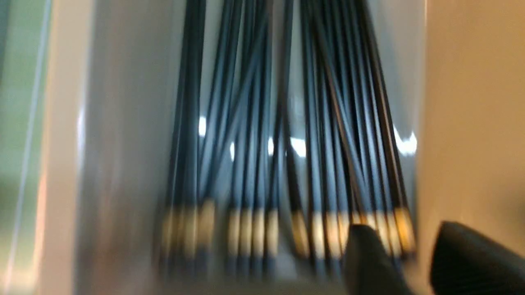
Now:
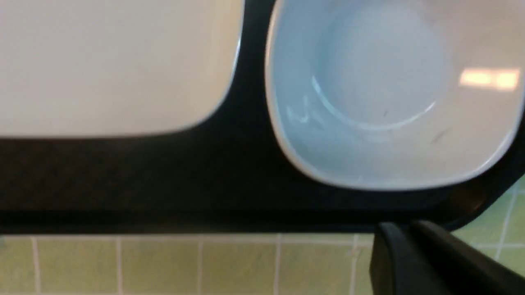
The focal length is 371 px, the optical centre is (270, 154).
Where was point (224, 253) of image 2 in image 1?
out of view
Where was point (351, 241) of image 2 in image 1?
out of view
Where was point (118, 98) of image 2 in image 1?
out of view
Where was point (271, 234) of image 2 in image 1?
out of view
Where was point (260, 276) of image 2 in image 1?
out of view
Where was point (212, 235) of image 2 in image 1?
out of view
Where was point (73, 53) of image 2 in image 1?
out of view
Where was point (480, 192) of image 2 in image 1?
out of view
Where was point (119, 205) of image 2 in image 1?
out of view
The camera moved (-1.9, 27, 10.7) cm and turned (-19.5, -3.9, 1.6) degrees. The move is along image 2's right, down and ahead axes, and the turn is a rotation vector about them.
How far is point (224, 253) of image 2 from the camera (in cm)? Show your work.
In image 1: out of view, so can't triangulate
Estimated depth ~ 22.8 cm
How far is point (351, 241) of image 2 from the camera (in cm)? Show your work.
In image 1: out of view, so can't triangulate
Estimated depth ~ 23.1 cm
